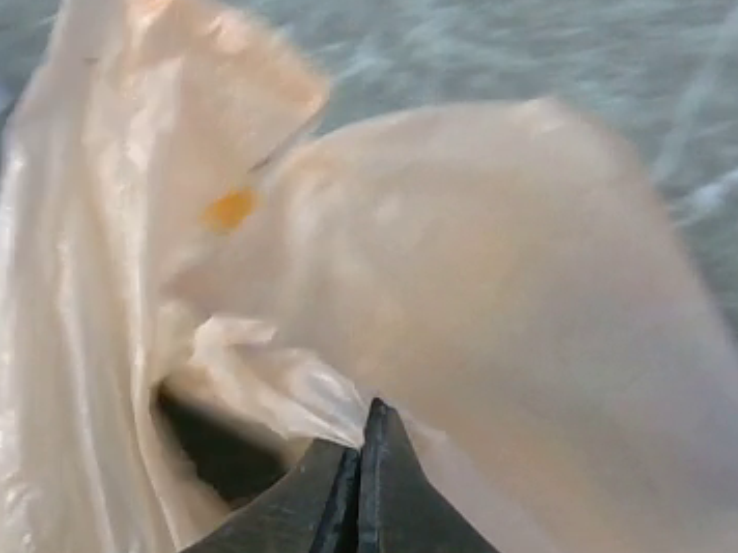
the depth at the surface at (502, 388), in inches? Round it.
About 12 inches from the camera.
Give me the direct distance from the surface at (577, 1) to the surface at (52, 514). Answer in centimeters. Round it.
My estimate is 45 centimeters.
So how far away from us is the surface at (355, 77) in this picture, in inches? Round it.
Somewhere near 20 inches.
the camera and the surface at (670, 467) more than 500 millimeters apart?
no
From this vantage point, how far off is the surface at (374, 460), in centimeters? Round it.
I'd estimate 11 centimeters.
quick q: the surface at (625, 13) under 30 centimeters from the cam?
no
